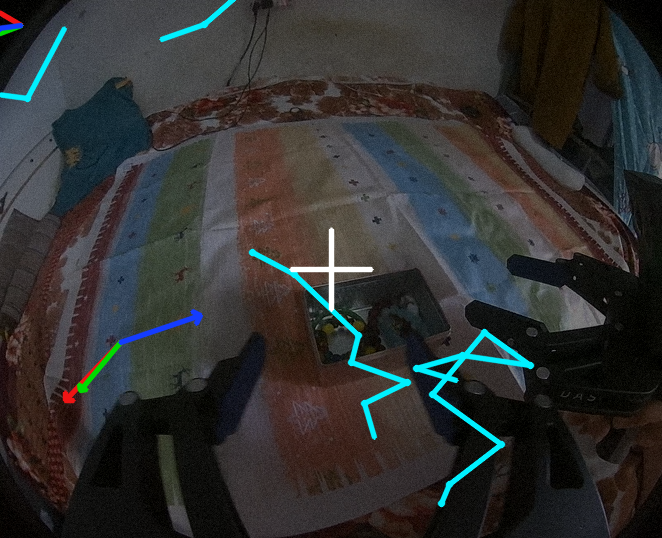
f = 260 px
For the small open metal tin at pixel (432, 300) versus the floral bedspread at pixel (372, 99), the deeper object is the floral bedspread.
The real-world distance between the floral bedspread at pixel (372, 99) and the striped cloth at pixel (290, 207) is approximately 26.5 in.
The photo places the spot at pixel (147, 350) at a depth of 10.2 in.
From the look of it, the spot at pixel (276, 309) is 12.5 in from the camera.
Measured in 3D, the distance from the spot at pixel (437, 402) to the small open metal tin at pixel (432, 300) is 8.1 in.
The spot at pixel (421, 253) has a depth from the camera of 15.1 in.
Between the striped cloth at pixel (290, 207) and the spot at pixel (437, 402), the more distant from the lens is the striped cloth at pixel (290, 207).
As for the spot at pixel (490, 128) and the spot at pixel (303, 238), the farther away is the spot at pixel (490, 128).
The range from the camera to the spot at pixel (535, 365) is 3.4 in.
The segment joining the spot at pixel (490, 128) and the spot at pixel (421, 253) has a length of 35.0 in.
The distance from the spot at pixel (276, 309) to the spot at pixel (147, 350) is 7.6 in.
